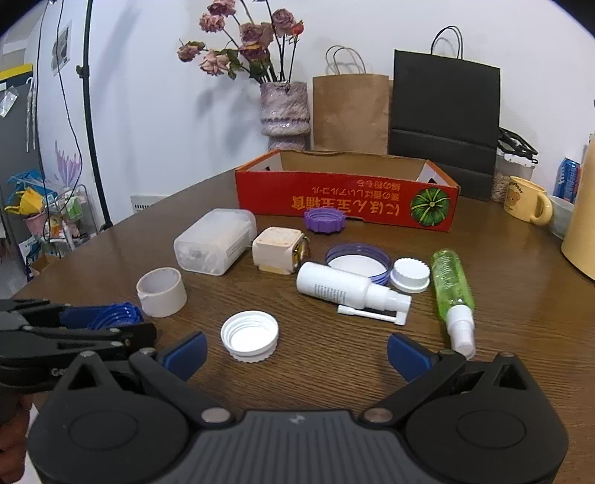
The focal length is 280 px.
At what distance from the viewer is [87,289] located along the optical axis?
263 millimetres

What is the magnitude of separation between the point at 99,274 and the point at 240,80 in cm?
75.2

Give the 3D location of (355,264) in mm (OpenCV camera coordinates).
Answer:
(60, -5, 289)

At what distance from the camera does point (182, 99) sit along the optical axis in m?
0.823

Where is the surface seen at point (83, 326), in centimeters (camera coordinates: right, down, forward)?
(-18.2, 4.8, 17.7)

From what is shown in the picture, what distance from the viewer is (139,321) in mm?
191

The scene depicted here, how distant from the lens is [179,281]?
231 millimetres

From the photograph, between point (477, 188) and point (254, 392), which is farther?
point (477, 188)

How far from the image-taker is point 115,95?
915 mm

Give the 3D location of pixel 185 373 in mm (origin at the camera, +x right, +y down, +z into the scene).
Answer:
(-46, 43, 100)

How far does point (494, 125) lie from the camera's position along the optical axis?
43.4cm

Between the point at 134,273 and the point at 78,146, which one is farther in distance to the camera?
the point at 78,146

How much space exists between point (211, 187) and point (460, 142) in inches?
22.69

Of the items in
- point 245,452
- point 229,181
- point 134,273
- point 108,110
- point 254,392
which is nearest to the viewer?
point 245,452

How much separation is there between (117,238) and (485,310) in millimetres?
511

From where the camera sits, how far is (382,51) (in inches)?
21.02

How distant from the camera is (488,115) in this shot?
43.0 cm

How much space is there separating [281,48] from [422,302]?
2.133ft

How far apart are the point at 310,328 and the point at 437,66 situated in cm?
61.5

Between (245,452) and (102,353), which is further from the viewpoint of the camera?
(102,353)

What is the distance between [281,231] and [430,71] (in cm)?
52.6

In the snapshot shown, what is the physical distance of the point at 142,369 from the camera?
0.070 metres

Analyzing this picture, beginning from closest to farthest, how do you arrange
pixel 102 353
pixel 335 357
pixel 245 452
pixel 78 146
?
pixel 245 452
pixel 102 353
pixel 335 357
pixel 78 146
